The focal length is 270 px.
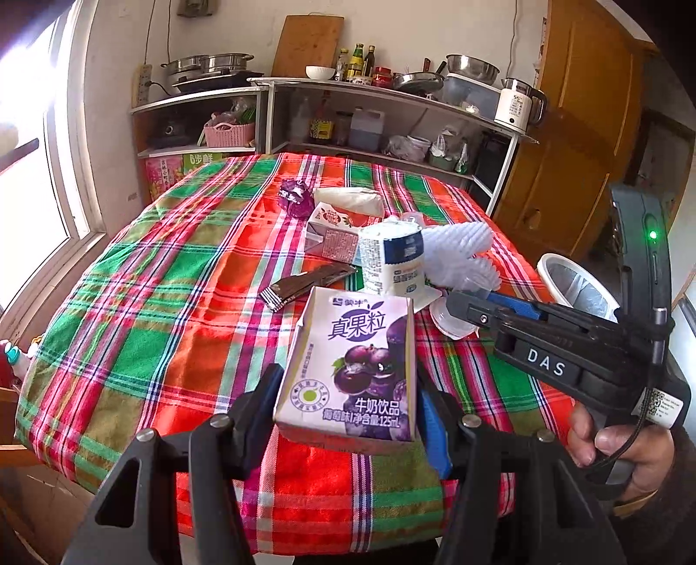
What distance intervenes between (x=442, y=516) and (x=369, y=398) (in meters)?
0.100

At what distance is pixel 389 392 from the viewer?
3.68 inches

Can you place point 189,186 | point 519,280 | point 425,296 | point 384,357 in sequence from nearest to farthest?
point 384,357, point 425,296, point 519,280, point 189,186

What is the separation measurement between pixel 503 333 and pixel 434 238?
13.0 cm

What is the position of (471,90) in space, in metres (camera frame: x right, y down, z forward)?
(0.580, -0.951, 0.839)

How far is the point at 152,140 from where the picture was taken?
899 mm

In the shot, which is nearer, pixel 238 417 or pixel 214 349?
pixel 238 417

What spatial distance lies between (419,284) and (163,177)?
1.421m

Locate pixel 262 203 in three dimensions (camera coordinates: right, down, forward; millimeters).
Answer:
(-110, -129, 334)

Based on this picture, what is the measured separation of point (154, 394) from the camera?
13.5 centimetres

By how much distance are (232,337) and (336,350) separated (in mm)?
106

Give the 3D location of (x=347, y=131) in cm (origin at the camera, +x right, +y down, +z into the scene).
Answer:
(1.5, -82.2, 113.1)

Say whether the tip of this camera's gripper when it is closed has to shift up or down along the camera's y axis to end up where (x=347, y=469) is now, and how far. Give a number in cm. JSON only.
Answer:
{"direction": "down", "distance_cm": 5.9}

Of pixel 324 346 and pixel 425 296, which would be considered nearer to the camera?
pixel 324 346

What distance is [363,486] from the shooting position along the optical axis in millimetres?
119

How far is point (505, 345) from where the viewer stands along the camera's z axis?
107 millimetres

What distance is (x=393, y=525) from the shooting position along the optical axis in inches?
4.06

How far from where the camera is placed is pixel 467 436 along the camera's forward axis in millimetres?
68

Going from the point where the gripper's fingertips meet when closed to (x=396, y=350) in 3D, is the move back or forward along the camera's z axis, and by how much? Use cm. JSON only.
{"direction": "back", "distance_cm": 2.4}

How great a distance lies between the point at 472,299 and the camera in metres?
0.164

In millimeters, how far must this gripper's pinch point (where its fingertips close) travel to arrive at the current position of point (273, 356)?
65

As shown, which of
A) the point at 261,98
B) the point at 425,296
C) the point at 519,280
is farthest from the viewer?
the point at 261,98

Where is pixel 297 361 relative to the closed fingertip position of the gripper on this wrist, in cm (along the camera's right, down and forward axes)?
(-1.8, -1.0, -2.8)

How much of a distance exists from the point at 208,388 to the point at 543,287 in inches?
15.67

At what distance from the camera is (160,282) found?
209mm

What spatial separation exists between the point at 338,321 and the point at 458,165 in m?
1.379

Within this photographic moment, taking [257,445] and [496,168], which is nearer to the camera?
[257,445]
